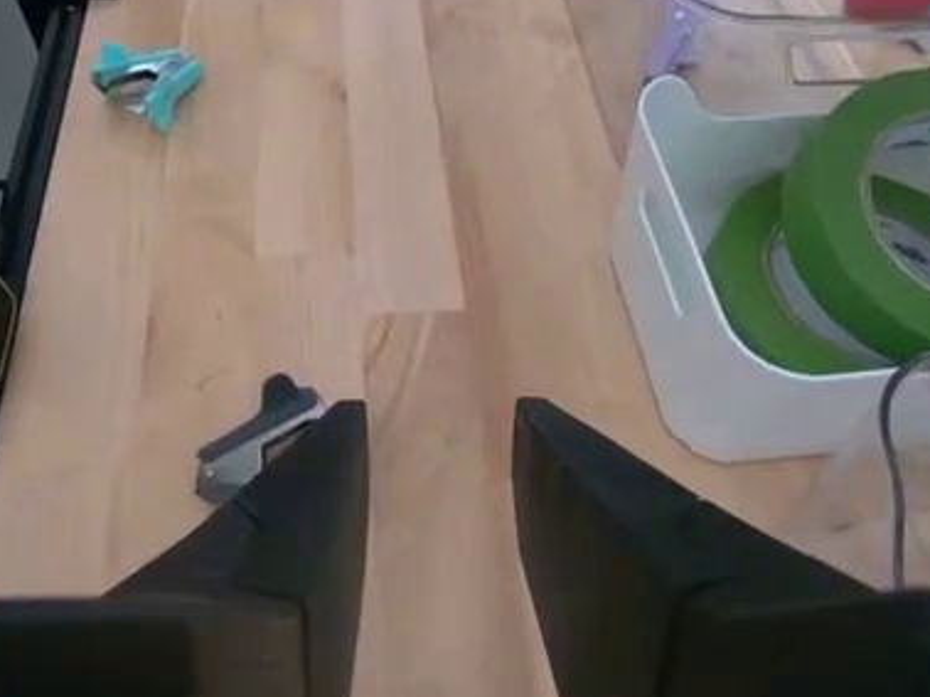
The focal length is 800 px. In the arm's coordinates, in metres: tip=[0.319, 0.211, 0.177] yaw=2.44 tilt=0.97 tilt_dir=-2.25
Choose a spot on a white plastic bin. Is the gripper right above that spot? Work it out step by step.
White plastic bin: at (697, 341)
Spot straight below the gripper: (420, 684)
Gap right in the picture ~ 0.099 m
Gap up in the picture ~ 0.100 m
Picture right, in the arm's axes = (cos(yaw), sin(yaw)) = (cos(2.44), sin(2.44)) = (-0.764, 0.645)
Picture up, in the arm's axes = (-sin(yaw), cos(yaw)) = (-0.645, -0.764)
Move = gap right * picture right + gap up * picture up = 0.099 * (-0.764, 0.645) + 0.100 * (-0.645, -0.764) = (-0.140, -0.013) m
New position = tip + move = (0.319, 0.211) + (-0.140, -0.013) = (0.179, 0.198) m
Length of the move = sqrt((-0.140)**2 + (-0.013)**2) = 0.141 m
Lined up (within 0.02 m)? 0.141 >= 0.02, so no
